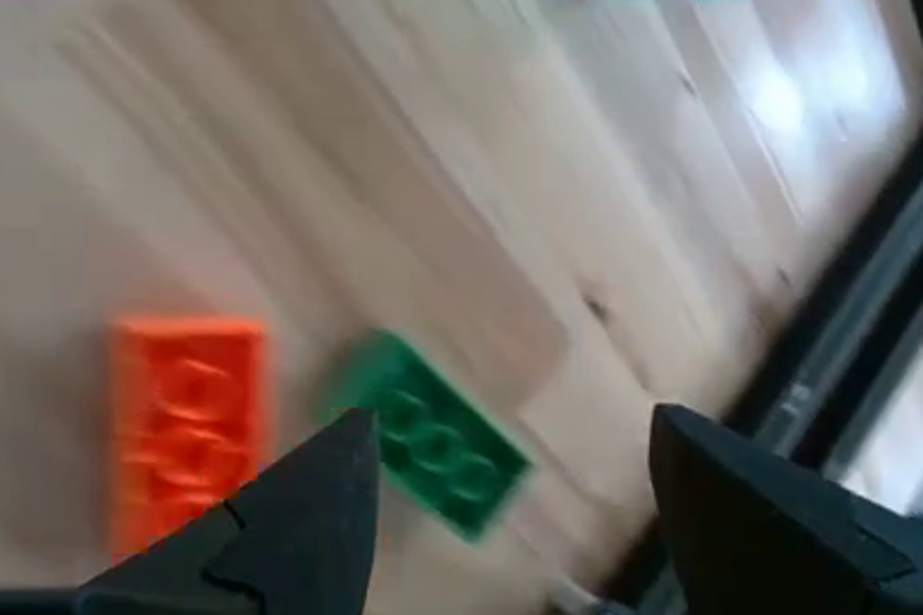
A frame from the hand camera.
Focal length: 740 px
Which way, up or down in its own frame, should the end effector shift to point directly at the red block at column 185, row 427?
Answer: down
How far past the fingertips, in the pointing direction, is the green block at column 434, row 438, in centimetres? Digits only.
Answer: 9.3
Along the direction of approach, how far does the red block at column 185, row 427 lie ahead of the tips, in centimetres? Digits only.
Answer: 5.6
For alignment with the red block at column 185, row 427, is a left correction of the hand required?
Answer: yes
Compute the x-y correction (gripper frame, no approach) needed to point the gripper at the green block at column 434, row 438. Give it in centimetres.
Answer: 1.6 to the left / 5.5 down
